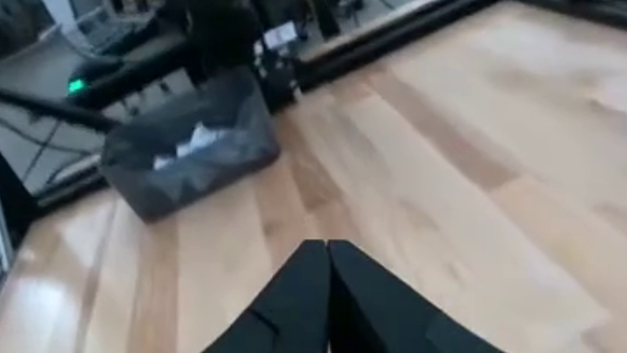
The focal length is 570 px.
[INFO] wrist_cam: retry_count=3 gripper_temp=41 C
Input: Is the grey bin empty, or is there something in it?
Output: There are some white things in the grey bin.
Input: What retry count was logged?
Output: The logged retry count was 3.
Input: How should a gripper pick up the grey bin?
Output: Grip one wall at the rim and lift it slowly, keeping the bin level.
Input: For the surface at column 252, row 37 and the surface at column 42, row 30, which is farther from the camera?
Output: The surface at column 42, row 30
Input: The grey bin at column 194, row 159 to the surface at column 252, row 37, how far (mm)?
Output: 217 millimetres
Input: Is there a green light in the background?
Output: Yes, a small green light is glowing in the background at the upper left.
